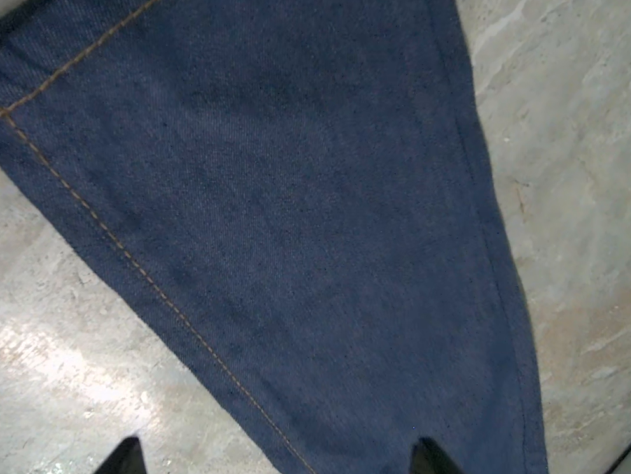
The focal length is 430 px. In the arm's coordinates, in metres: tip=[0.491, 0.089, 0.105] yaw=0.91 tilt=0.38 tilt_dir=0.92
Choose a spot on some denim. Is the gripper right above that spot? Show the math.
Denim: at (271, 151)
Where the gripper would land: (195, 247)
Gap right in the image ≈ 0.032 m
Gap up in the image ≈ 0.032 m
Image right, in the arm's axes = (cos(yaw), sin(yaw)) = (cos(0.91), sin(0.91)) = (0.614, 0.790)
Image up, in the arm's axes = (-sin(yaw), cos(yaw)) = (-0.790, 0.614)
Move = gap right × image right + gap up × image up = 0.032 × (0.614, 0.790) + 0.032 × (-0.790, 0.614) = (-0.006, 0.045) m
Target = tip + move = (0.491, 0.089) + (-0.006, 0.045) = (0.485, 0.134) m
Length of the move = √((-0.006)² + 0.045²) = 0.045 m
Lined up (within 0.02 m)? 0.045 ≥ 0.02, so no
